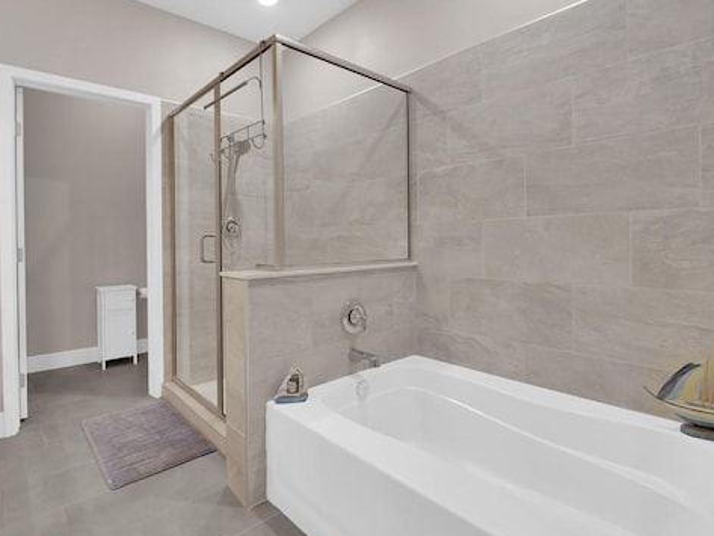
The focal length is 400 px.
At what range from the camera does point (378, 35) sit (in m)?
2.71

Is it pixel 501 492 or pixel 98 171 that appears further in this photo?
pixel 98 171

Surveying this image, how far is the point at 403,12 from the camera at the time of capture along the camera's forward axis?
2542mm

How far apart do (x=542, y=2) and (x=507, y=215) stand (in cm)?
102

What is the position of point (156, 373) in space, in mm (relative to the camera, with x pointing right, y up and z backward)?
(-1516, -789, -2906)

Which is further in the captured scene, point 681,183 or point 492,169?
point 492,169

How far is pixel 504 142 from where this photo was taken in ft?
6.79

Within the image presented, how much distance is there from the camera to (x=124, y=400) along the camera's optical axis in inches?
111

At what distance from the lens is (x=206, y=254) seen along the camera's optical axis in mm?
2681

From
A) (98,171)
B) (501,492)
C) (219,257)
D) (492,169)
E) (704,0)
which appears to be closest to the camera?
(501,492)

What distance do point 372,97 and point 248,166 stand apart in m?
0.95

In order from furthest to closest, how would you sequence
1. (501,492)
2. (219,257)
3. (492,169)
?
(219,257)
(492,169)
(501,492)

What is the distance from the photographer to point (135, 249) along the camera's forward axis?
3847 millimetres

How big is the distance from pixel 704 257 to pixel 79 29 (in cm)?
355

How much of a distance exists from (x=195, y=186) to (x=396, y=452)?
7.30 ft

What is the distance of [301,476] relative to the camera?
160cm

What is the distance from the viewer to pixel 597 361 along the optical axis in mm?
1881

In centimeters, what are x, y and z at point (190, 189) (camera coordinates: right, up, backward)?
(-121, 57, -278)

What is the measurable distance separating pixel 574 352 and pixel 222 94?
93.2 inches

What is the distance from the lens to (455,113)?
226 centimetres

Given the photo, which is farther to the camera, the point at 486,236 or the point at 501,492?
the point at 486,236

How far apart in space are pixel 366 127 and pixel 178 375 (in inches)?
88.2

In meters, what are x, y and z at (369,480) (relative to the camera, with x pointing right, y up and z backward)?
(0.03, -0.66, -1.29)
